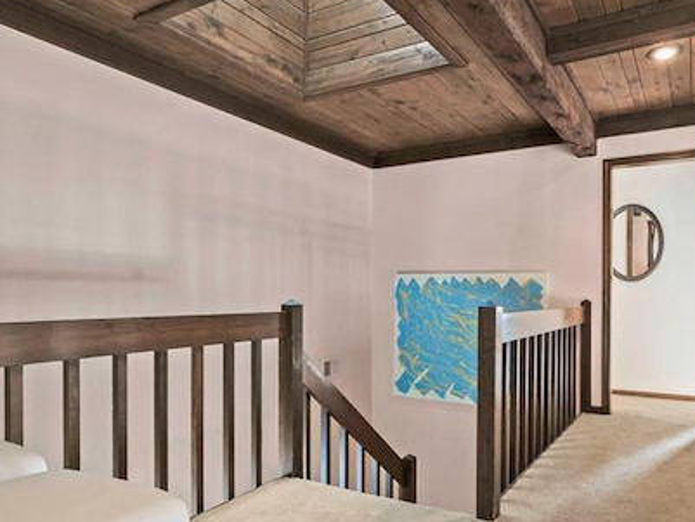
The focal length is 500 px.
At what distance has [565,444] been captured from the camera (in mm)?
2848

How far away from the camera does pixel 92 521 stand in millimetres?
946

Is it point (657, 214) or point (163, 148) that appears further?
point (657, 214)

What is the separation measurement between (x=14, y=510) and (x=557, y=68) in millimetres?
2907

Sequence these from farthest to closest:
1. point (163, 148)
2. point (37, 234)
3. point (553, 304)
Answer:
point (553, 304)
point (163, 148)
point (37, 234)

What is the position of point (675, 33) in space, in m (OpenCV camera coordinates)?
(1.52, -1.06, 2.19)

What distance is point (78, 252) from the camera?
281 cm

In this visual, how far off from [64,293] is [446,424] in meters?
3.03

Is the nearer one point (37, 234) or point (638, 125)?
point (37, 234)

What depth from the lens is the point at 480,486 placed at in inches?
76.7

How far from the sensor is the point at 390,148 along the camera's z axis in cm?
473

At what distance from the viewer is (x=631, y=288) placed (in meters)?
4.60

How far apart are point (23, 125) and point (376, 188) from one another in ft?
9.49

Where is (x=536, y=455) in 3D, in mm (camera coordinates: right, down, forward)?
(1065, 1092, 2656)

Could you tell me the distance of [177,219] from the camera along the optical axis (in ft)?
10.8

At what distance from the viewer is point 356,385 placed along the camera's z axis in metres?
4.62

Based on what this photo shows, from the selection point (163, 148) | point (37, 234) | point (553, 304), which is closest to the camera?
point (37, 234)

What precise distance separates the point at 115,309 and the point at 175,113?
1.24 m

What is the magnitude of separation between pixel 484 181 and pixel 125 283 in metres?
2.86

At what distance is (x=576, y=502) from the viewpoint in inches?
79.5

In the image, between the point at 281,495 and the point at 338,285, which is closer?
the point at 281,495

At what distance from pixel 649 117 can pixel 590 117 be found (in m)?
0.46

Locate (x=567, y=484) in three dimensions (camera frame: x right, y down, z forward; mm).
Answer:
(1047, 1062, 2217)
